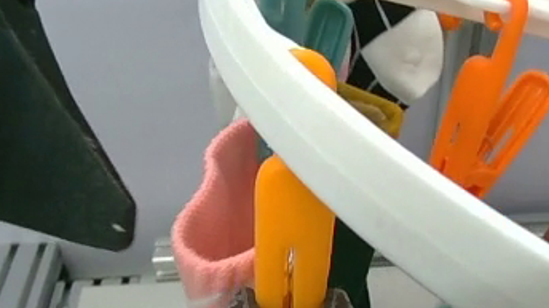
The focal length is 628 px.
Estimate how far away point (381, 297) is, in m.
0.61
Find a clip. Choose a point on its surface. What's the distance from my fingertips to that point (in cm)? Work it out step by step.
Where the fingertips would meet: pixel (295, 305), depth ≈ 14.9 cm
Clip: pixel (291, 247), depth ≈ 12.2 cm
Forward = object depth - fingertip depth = 12.2 - 14.9 = -2.7 cm
Right of the fingertips ≈ 0.0 cm
Down from the fingertips ≈ -1.5 cm
Straight-line distance = √(forward² + right² + down²) = √((-2.7)² + 0.0² + (-1.5)²) = 3.1 cm
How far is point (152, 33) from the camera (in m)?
0.54
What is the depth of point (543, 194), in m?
0.66
